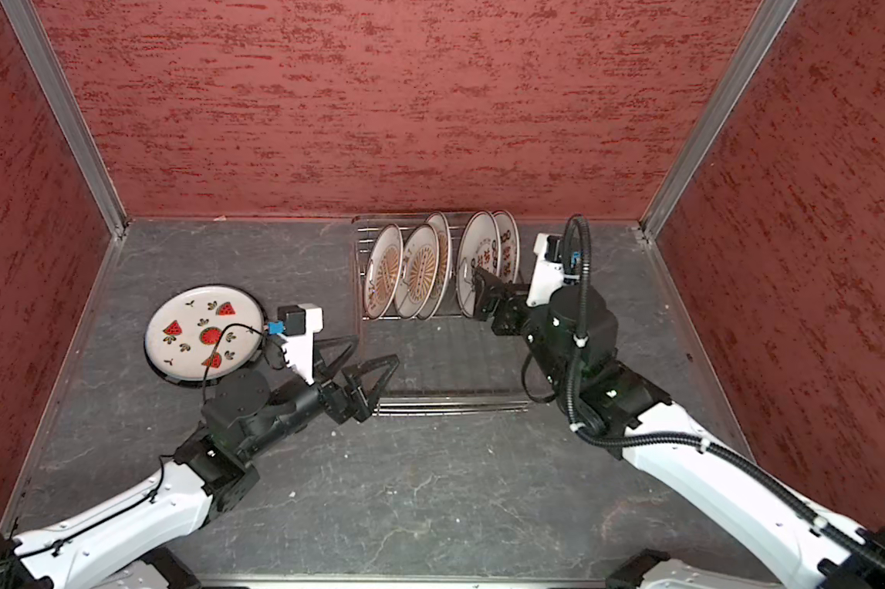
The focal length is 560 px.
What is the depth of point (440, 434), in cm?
93.2
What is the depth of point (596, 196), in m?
1.236
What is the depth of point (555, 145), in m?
1.125
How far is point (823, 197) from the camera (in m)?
0.827
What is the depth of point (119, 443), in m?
0.915
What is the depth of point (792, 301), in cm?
88.0
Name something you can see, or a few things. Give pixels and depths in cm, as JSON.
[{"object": "orange sunburst white plate", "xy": [382, 276], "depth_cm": 109.0}]
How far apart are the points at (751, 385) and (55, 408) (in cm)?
122.7
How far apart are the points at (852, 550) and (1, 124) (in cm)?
113.6
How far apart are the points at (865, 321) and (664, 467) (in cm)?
46.0
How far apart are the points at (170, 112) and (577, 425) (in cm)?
90.0
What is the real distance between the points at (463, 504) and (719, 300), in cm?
64.2
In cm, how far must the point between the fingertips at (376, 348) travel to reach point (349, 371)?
10.1
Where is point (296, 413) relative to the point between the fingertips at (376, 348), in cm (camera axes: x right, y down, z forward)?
-9.6, 6.8, -7.3
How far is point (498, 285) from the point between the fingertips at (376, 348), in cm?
17.6
